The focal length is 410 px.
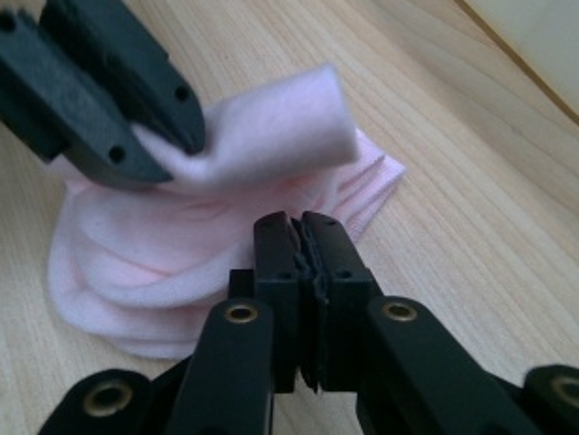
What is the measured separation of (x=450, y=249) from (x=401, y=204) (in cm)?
2.0

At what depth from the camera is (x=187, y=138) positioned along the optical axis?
0.275ft

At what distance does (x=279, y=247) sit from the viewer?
0.251 feet

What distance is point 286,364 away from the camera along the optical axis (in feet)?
0.215

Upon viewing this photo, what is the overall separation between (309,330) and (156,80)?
0.057m

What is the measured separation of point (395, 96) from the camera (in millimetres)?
158

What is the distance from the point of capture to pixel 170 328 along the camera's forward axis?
9.4cm

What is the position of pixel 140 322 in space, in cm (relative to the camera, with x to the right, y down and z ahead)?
(-3.6, 2.5, 9.5)

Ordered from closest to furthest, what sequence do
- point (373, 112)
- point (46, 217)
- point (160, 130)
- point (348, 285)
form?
1. point (348, 285)
2. point (160, 130)
3. point (46, 217)
4. point (373, 112)

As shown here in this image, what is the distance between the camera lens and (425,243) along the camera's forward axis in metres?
0.130

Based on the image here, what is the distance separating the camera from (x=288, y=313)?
0.212 ft

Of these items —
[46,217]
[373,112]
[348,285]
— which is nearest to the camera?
[348,285]

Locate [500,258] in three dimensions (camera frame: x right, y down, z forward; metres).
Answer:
(0.065, 0.013, 0.131)

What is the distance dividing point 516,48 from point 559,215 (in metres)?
0.074

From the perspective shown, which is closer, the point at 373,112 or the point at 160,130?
the point at 160,130

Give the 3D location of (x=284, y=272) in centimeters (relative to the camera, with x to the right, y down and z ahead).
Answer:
(-0.1, 0.9, 6.6)

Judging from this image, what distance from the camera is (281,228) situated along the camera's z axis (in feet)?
0.281

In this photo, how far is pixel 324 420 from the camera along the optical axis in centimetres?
10.2

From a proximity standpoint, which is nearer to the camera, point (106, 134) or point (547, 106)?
point (106, 134)

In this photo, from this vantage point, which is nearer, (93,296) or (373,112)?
(93,296)

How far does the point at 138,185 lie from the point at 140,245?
24mm

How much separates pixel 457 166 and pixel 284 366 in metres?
0.108
